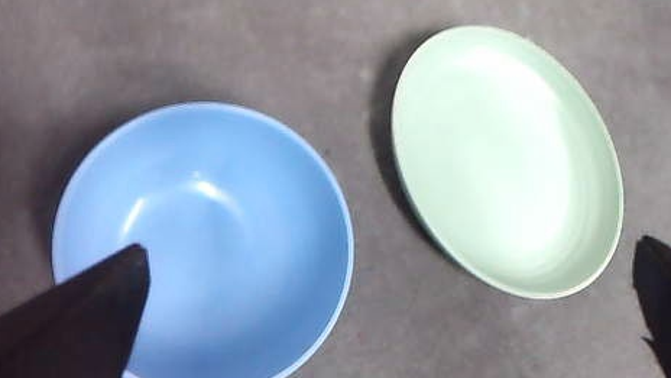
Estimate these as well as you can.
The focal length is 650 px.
State the distance between the gripper fingertips and the blue bowl seen at [217, 238]. Report lengths in cm. A rough figure will do. Return JSON.
=> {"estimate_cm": 26}
